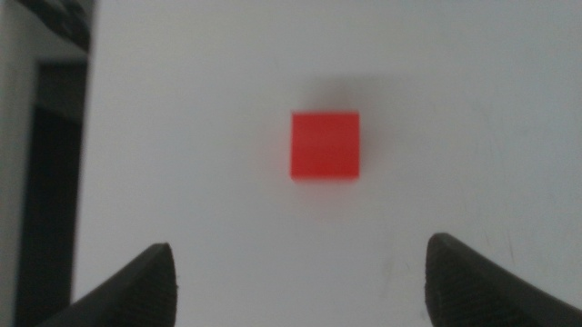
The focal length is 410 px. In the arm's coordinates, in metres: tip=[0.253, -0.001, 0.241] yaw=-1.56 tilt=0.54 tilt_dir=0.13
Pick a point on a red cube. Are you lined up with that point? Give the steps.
Red cube: pixel (326, 130)
Going straight down, the gripper lands at: (322, 241)
Gap right in the picture ~ 0.008 m
Gap up in the picture ~ 0.079 m
Picture right, in the arm's axes = (cos(yaw), sin(yaw)) = (cos(-1.56), sin(-1.56)) = (0.011, -1.000)
Picture up, in the arm's axes = (-sin(yaw), cos(yaw)) = (1.000, 0.011)
Move = gap right * picture right + gap up * picture up = 0.008 * (0.011, -1.000) + 0.079 * (1.000, 0.011) = (0.079, -0.007) m
Goal = tip + move = (0.253, -0.001) + (0.079, -0.007) = (0.332, -0.008) m
Distance to move = sqrt(0.079**2 + (-0.007)**2) = 0.079 m
Lined up (within 0.02 m)? 0.079 >= 0.02, so no
